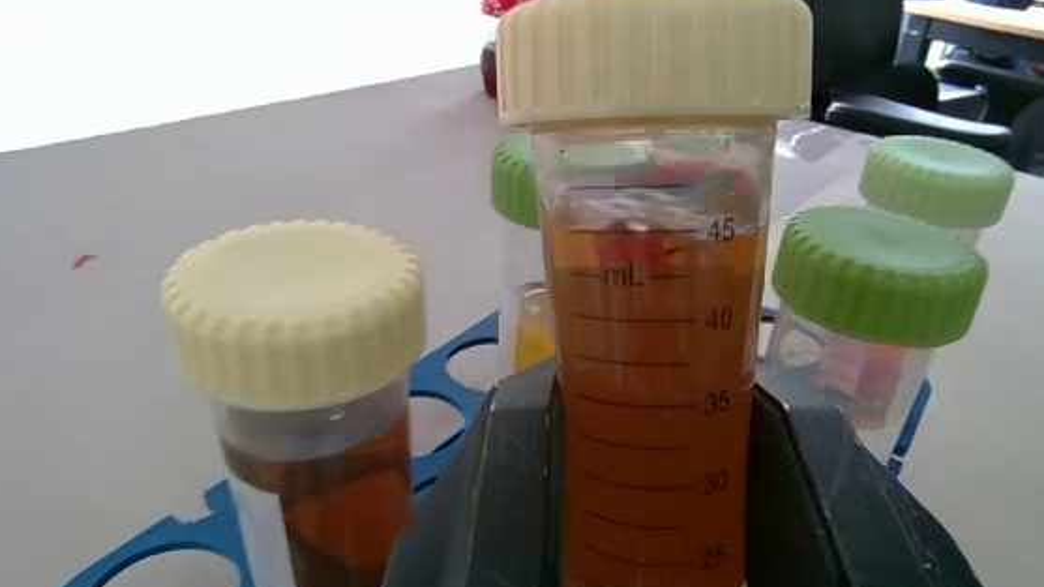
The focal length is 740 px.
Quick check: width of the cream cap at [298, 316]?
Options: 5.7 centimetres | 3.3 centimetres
3.3 centimetres
